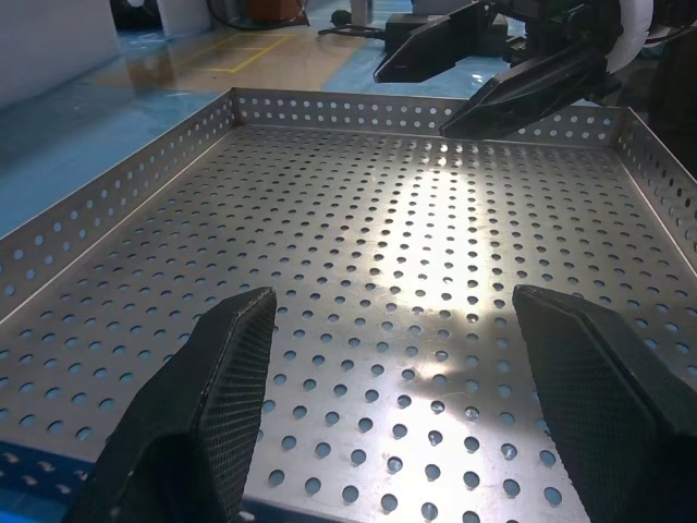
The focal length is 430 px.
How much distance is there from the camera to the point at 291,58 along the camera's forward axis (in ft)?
2.374

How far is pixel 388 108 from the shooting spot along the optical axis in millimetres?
435

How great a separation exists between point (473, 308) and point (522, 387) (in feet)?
0.179

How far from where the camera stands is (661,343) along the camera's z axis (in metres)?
0.213

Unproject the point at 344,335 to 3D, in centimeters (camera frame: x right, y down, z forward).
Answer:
(-0.1, 3.7, 22.5)

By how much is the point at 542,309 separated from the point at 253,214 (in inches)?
10.41

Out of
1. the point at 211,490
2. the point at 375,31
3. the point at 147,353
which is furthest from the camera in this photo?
the point at 375,31

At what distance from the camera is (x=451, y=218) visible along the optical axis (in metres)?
0.316

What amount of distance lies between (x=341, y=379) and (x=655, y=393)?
0.503 ft

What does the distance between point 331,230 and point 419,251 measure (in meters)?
0.065

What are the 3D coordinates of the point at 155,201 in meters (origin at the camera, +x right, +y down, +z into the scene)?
(-0.156, -0.052, 0.346)

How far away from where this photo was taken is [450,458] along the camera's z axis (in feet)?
0.557

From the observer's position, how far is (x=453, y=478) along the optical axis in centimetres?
16.3

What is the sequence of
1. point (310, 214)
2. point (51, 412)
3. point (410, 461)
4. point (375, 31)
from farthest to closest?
point (375, 31) > point (310, 214) > point (51, 412) > point (410, 461)

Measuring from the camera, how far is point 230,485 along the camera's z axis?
6.8cm

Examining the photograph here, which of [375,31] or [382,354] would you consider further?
[375,31]

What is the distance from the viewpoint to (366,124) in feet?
1.465

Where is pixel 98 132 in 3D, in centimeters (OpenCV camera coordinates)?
(-27.6, -14.8, 47.0)

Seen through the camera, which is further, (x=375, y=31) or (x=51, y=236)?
(x=375, y=31)

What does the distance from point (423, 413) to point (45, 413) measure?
0.171 metres

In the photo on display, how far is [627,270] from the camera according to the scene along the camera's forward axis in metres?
0.260

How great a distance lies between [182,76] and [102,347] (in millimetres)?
554

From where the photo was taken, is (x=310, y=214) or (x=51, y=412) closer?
(x=51, y=412)
